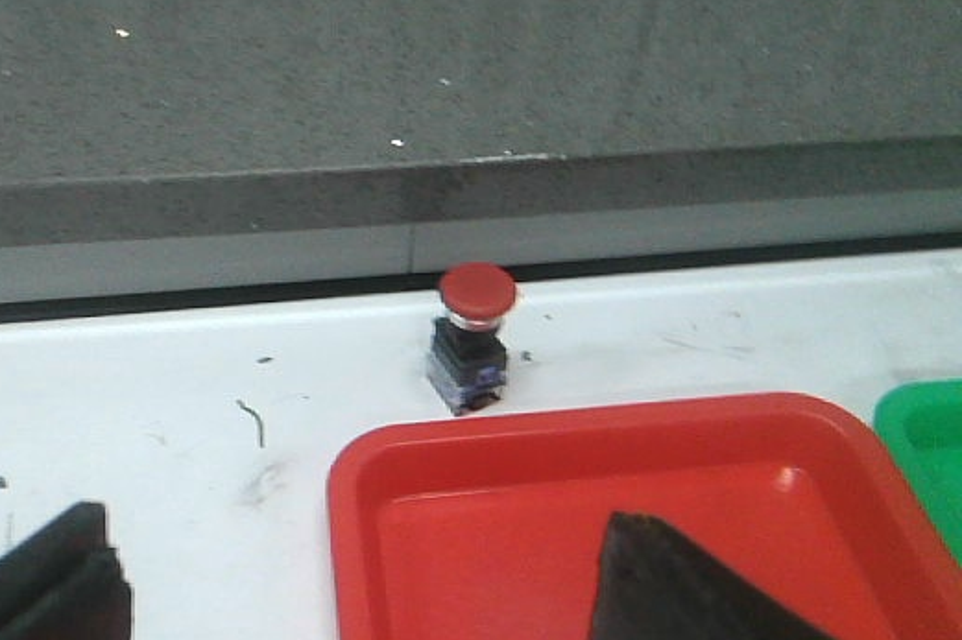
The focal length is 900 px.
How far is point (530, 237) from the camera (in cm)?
53.5
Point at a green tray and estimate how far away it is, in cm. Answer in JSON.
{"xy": [918, 415], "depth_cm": 45.4}
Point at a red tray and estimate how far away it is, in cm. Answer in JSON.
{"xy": [468, 521], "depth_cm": 43.4}
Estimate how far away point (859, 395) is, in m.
0.492
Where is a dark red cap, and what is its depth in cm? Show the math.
Location: (479, 290)
Opposite edges: (440, 292), (516, 292)
Size in pixels = 516 − 440 = 76 px
Real size ≈ 3.6 cm
Depth = focal length × real size / size in pixels = 900 × 3.6 / 76 = 42.6 cm
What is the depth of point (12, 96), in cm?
51.4
